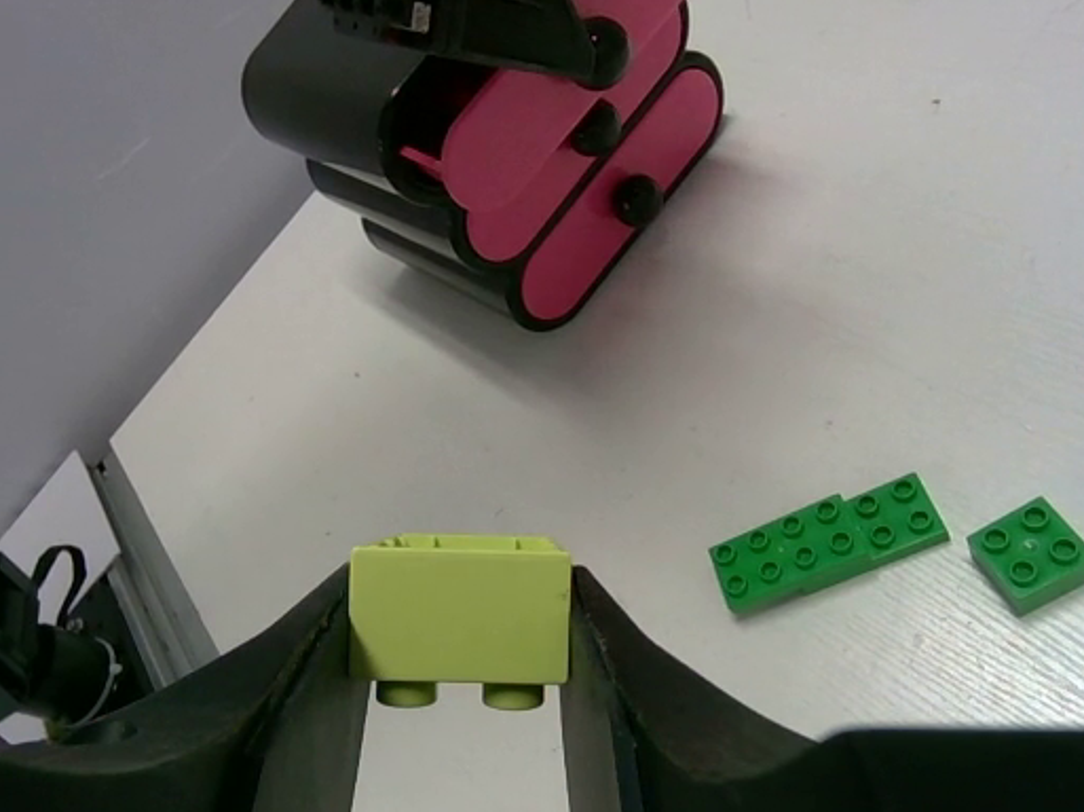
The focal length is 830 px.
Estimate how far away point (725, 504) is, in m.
0.41
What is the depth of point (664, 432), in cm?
45.1
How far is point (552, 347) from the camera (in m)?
0.53
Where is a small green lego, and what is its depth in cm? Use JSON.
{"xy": [1036, 561], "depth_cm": 31.0}
